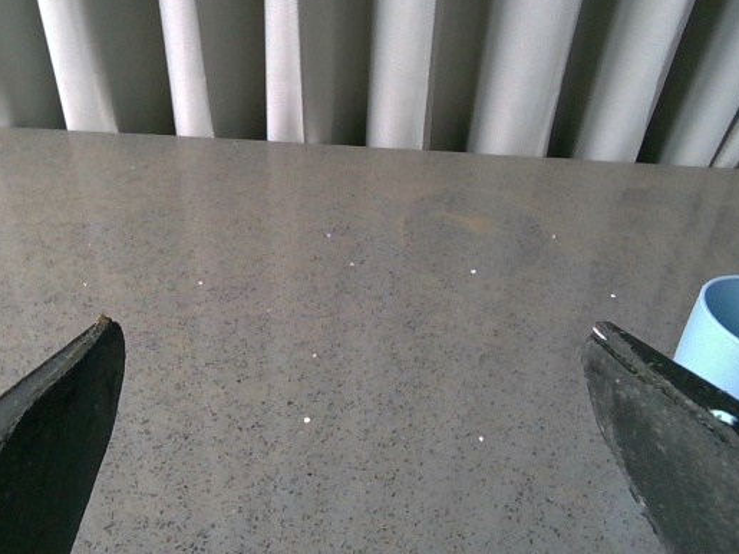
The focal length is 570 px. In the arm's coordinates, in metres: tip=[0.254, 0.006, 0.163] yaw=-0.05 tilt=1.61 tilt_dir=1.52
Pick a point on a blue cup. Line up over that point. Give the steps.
Blue cup: at (716, 349)
Spot straight below the gripper: below the image
Error right in the image ≈ 0.227 m
Error up in the image ≈ 0.161 m
Image right, in the arm's axes = (cos(yaw), sin(yaw)) = (cos(-0.05), sin(-0.05)) = (0.999, -0.050)
Image up, in the arm's axes = (-sin(yaw), cos(yaw)) = (0.050, 0.999)
Move = error right * image right + error up * image up = 0.227 * (0.999, -0.050) + 0.161 * (0.050, 0.999) = (0.235, 0.149) m
Target = tip + move = (0.254, 0.006) + (0.235, 0.149) = (0.489, 0.155) m
Length of the move = sqrt(0.235^2 + 0.149^2) = 0.278 m
Lined up already (within 0.02 m)? 0.278 >= 0.02, so no
